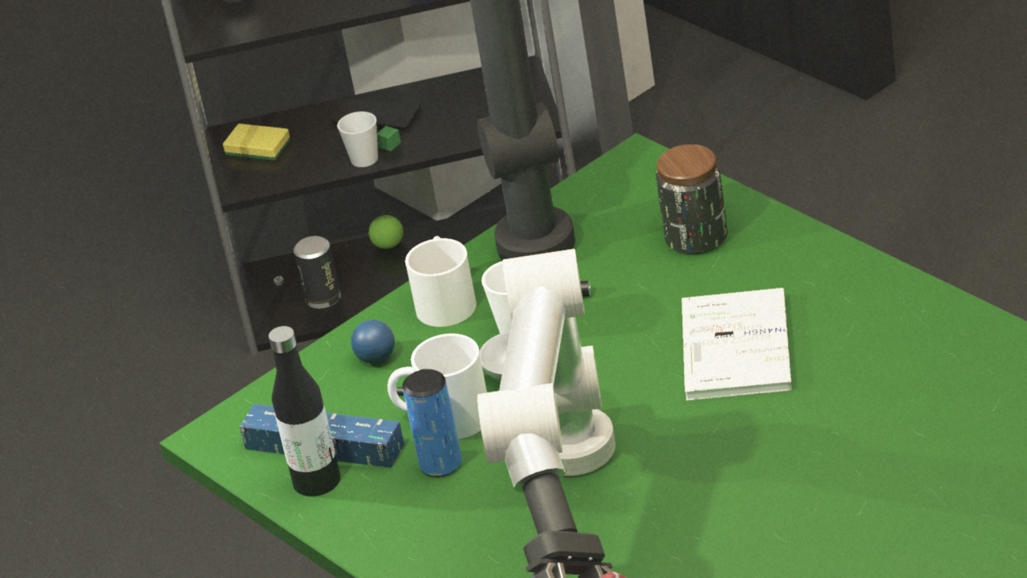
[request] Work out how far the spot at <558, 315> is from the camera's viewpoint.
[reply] 10.9 ft
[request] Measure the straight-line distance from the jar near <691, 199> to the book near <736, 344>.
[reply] 0.8 ft
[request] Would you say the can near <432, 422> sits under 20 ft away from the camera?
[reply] Yep
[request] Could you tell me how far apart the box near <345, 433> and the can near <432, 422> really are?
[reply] 0.5 ft
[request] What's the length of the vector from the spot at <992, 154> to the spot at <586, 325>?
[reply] 6.2 ft
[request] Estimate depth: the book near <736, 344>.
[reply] 12.3 ft
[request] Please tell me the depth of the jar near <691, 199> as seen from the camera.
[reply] 12.7 ft
